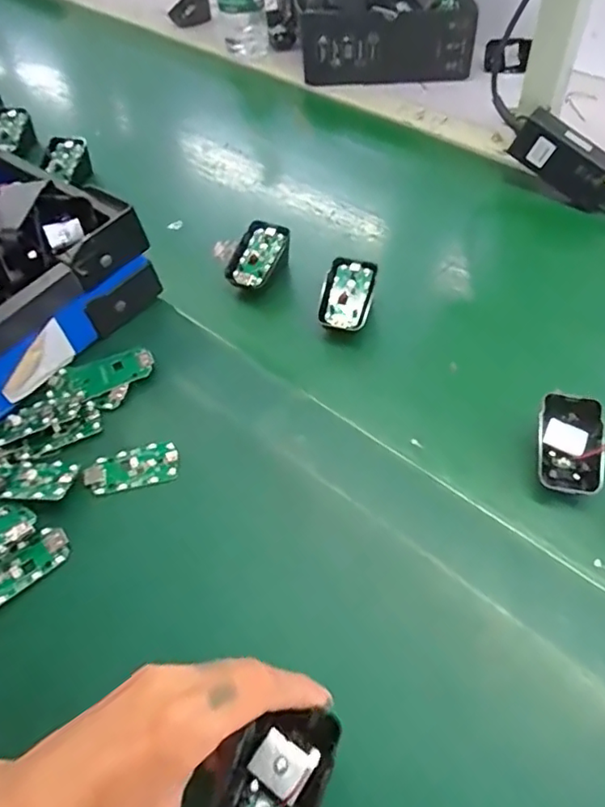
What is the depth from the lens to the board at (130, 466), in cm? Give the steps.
Opposite edges: (82, 479), (179, 458)
Real span parallel to the image plane ≈ 7.2 cm
Span in the image = √((179 − 82)² + (479 − 458)²) = 99 px
Focal length ≈ 550 px
Depth = focal length × real span ÷ span in the image = 550 × 7.2 ÷ 99 = 40.0 cm
